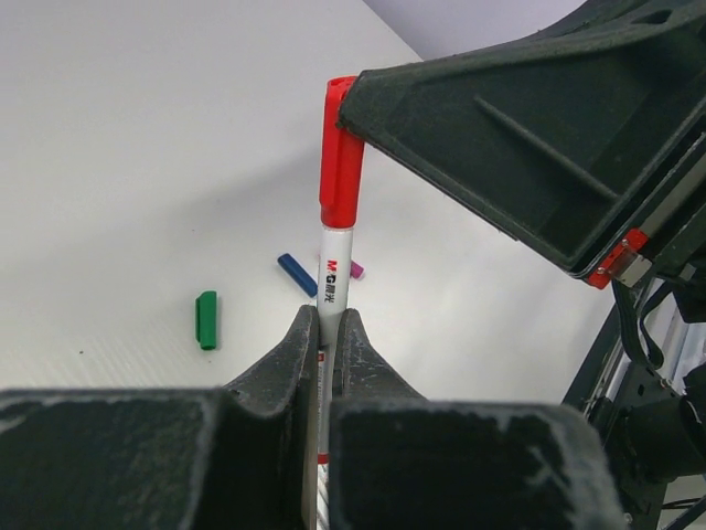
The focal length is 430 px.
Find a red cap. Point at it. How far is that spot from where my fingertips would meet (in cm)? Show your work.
Where the fingertips would meet: pixel (355, 322), depth ≈ 14.9 cm
Red cap: pixel (342, 149), depth ≈ 11.8 cm
Ahead = object depth - fingertip depth = 11.8 - 14.9 = -3.1 cm
Right of the fingertips ≈ -0.4 cm
Down from the fingertips ≈ -5.1 cm
Distance = sqrt(ahead^2 + right^2 + down^2) = sqrt((-3.1)^2 + (-0.4)^2 + (-5.1)^2) = 6.0 cm
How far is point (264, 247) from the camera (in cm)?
35.8
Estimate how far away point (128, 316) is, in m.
0.287
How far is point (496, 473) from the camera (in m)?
0.031
